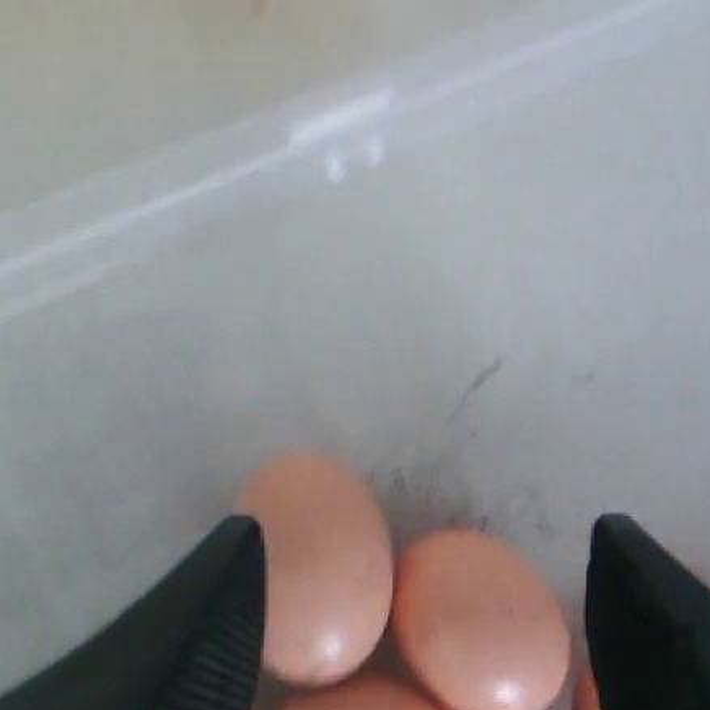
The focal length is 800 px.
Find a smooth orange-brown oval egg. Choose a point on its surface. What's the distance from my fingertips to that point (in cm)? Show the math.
Where the fingertips would meet: pixel (435, 571), depth: about 12.0 cm
Smooth orange-brown oval egg: pixel (331, 560), depth: about 19.7 cm
Forward = object depth - fingertip depth = 19.7 - 12.0 = 7.7 cm
Right of the fingertips: about -2.6 cm
Down from the fingertips: about 1.8 cm
Total distance = sqrt(forward^2 + right^2 + down^2) = sqrt(7.7^2 + (-2.6)^2 + 1.8^2) = 8.3 cm
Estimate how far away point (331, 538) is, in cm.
19.8
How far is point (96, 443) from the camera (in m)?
0.228
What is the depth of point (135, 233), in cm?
23.3
